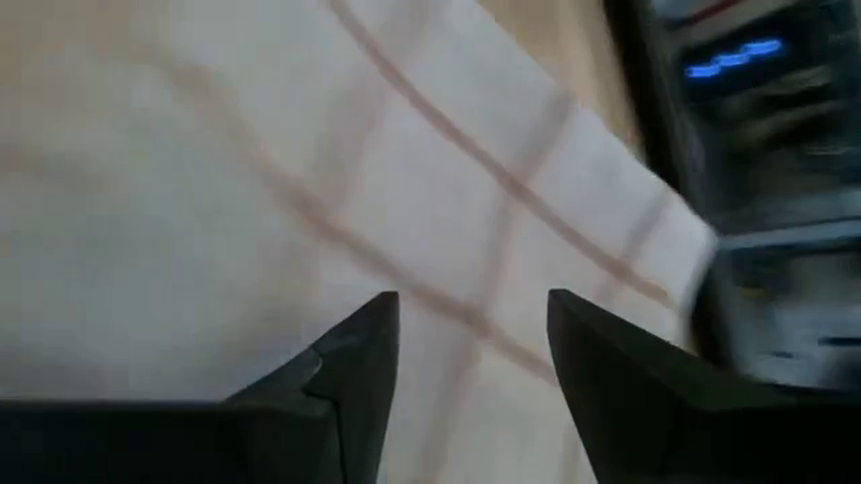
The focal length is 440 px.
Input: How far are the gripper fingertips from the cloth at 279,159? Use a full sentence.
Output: The cloth is located 7 cm from the end effector's fingertips.
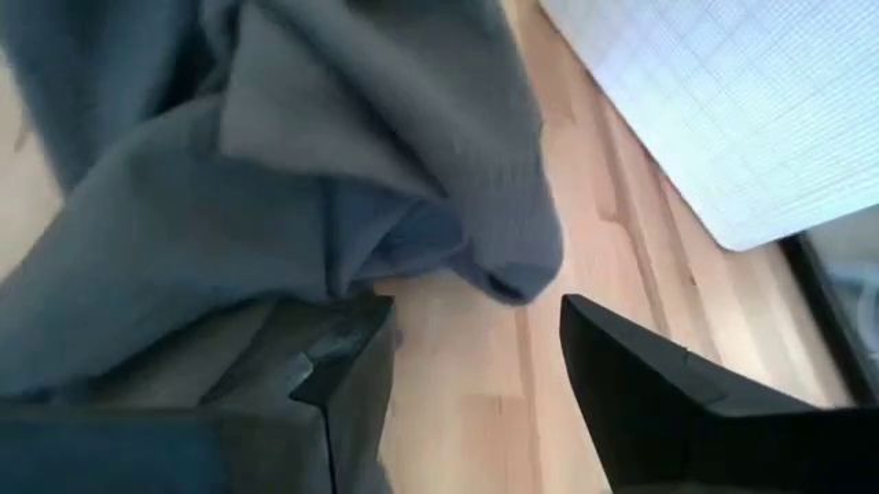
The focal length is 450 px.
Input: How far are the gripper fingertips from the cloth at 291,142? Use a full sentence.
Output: The cloth at 291,142 is located 8 cm from the end effector's fingertips.
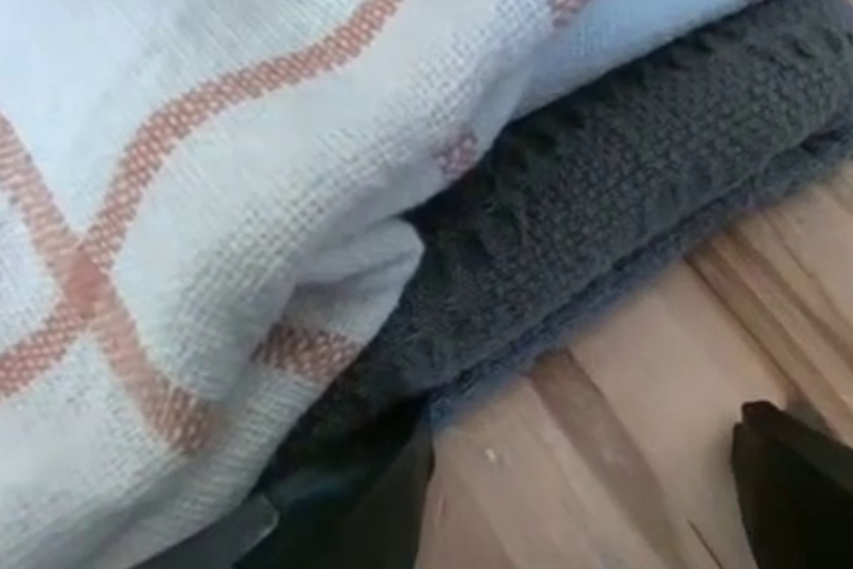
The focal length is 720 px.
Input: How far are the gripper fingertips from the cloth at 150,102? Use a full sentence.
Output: The cloth at 150,102 is located 7 cm from the end effector's fingertips.
